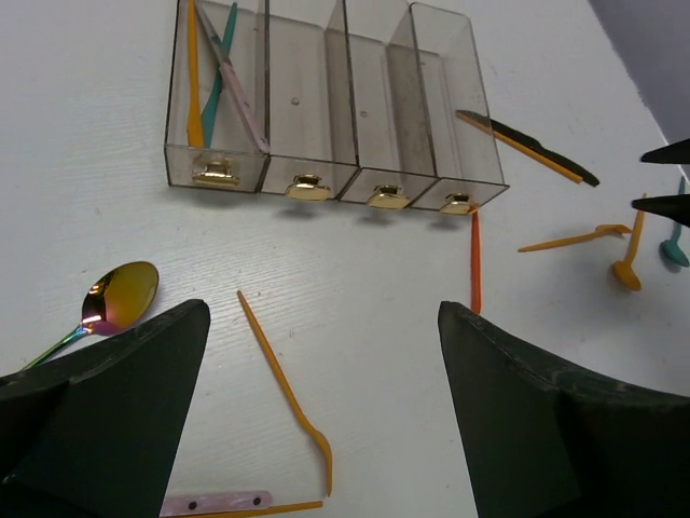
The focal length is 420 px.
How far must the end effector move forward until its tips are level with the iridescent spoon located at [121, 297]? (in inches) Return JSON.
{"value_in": 3.8}

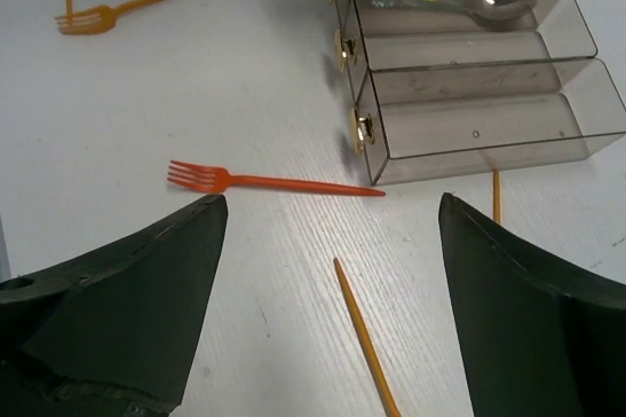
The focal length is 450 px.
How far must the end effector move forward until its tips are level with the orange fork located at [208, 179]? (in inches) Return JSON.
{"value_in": 5.3}

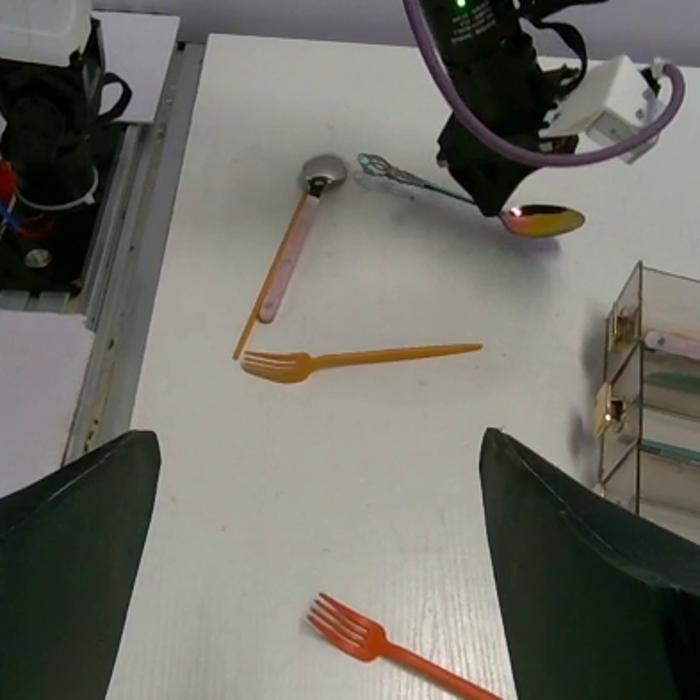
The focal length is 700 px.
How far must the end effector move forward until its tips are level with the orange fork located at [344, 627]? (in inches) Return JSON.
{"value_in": 2.3}

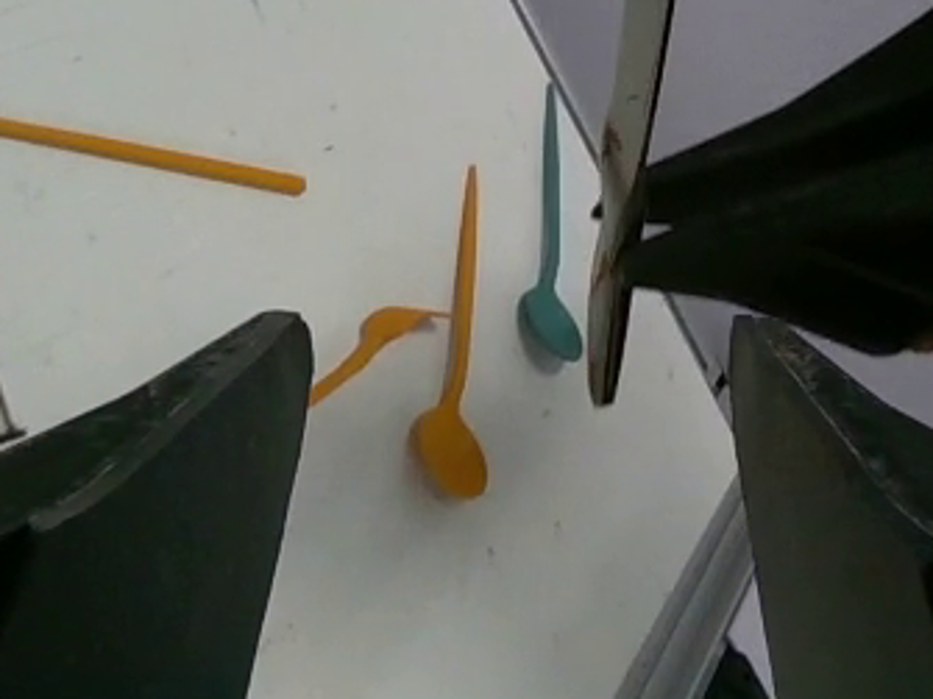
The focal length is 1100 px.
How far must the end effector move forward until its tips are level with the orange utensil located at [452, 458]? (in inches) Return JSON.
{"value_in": 5.6}

